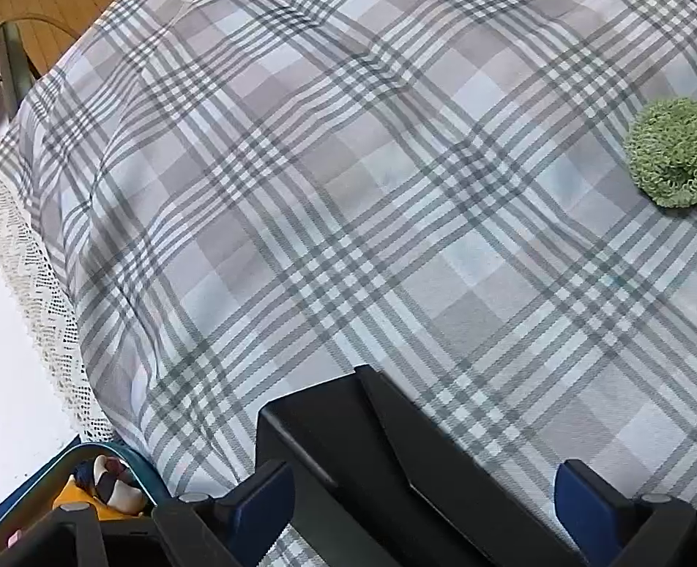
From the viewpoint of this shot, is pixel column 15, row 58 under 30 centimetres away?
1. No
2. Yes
1. No
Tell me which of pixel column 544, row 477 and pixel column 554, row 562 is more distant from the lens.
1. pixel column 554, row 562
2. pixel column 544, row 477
2. pixel column 544, row 477
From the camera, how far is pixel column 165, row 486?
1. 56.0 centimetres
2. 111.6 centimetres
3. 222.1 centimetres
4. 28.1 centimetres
4. 28.1 centimetres
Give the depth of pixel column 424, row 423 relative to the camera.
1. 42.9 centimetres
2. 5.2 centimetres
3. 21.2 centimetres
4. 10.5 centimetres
3. 21.2 centimetres
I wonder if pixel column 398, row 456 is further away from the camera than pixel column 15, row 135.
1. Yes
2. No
2. No
